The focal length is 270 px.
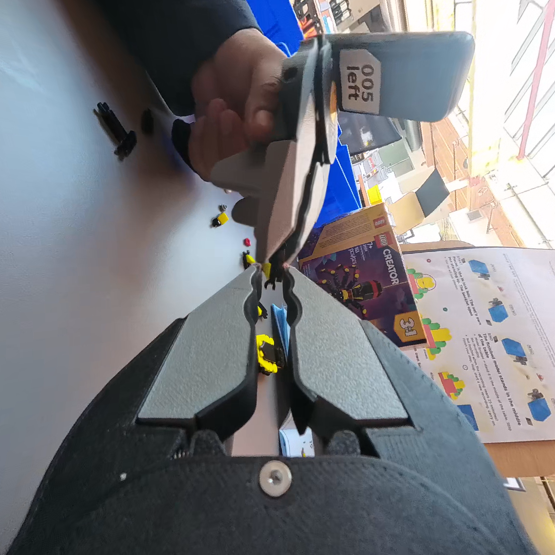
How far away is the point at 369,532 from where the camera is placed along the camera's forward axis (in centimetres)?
4.1

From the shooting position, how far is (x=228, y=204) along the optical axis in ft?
0.953

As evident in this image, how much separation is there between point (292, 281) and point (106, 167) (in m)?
0.145

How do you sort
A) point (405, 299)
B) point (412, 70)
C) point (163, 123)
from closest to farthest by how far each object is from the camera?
point (412, 70), point (163, 123), point (405, 299)

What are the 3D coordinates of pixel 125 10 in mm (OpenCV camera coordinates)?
(-107, -186, 200)

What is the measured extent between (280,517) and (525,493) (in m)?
6.658

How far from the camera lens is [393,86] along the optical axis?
0.191m

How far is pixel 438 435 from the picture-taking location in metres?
0.059

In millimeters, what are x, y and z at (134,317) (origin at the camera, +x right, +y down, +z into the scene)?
(-84, 24, 155)

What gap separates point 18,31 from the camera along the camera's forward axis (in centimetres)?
15.1

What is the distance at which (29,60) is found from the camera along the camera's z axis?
0.496 feet

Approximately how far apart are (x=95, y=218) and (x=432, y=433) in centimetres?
18.2

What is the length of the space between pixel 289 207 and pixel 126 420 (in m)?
0.116

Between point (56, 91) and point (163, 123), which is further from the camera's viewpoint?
point (163, 123)

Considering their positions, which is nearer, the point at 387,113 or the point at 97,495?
the point at 97,495

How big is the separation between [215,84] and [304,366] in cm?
21.9

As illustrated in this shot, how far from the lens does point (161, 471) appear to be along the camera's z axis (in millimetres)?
48

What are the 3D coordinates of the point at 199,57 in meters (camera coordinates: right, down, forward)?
(-0.057, -0.158, 0.204)

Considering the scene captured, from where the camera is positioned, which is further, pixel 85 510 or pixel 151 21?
pixel 151 21

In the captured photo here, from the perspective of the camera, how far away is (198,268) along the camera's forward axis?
0.714ft

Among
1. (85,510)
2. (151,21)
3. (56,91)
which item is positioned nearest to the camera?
(85,510)

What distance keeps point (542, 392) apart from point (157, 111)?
0.553 metres

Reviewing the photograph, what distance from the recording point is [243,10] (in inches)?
8.16
